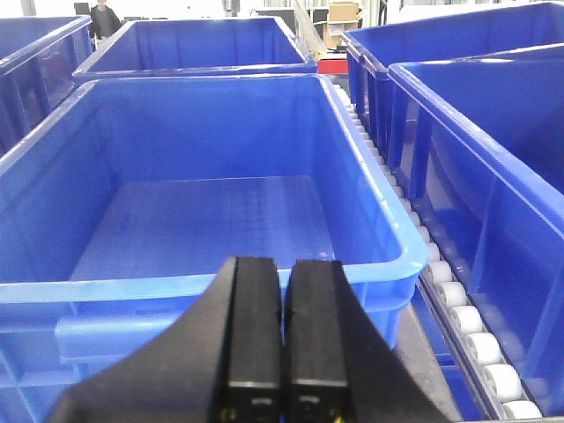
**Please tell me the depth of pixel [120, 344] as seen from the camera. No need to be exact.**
~23 cm

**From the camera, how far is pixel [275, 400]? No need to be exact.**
~8 cm

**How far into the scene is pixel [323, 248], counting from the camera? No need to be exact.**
~50 cm

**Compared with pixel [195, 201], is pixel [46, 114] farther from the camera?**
Yes

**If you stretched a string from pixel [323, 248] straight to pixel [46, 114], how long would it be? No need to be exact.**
~58 cm

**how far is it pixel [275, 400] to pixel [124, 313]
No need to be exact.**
~18 cm

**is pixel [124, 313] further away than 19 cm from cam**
Yes

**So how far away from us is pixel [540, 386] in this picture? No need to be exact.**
~34 cm

